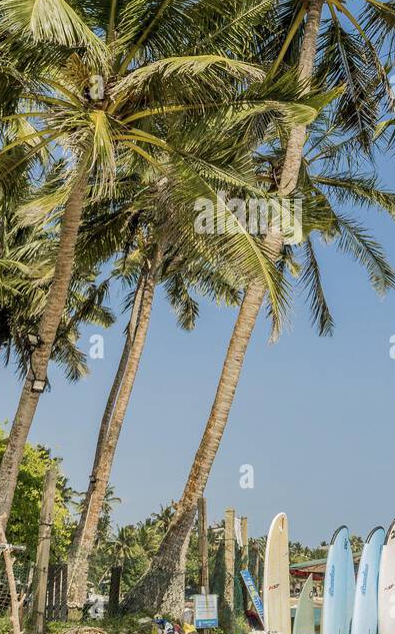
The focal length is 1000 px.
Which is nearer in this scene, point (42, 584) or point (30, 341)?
point (42, 584)

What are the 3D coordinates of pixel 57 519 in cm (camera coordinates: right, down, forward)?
(-460, 667, 3358)

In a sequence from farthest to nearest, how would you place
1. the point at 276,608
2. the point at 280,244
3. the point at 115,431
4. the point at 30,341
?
the point at 30,341
the point at 115,431
the point at 280,244
the point at 276,608

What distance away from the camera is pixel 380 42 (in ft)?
59.9

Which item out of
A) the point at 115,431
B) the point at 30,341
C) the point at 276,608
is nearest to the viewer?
the point at 276,608

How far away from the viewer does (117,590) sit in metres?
17.5

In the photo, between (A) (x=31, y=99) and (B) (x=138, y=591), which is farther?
(B) (x=138, y=591)

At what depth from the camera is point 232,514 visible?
19.6 meters

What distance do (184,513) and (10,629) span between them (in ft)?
13.2

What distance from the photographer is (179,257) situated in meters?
21.4

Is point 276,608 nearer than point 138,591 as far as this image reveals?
Yes

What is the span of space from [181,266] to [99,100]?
30.6ft

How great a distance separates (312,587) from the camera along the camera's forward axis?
576 inches

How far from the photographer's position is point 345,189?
21.8 meters

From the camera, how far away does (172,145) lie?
13686 mm

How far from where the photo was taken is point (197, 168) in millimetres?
13157

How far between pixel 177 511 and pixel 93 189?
217 inches

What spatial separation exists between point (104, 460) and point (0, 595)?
16.7 feet

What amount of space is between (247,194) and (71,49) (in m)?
3.20

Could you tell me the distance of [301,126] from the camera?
15040mm

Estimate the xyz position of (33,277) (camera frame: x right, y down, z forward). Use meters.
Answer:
(-3.43, -0.85, 21.08)

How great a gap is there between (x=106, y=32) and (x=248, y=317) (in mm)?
5379

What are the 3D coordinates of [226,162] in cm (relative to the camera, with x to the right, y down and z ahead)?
(40, -215, 1369)
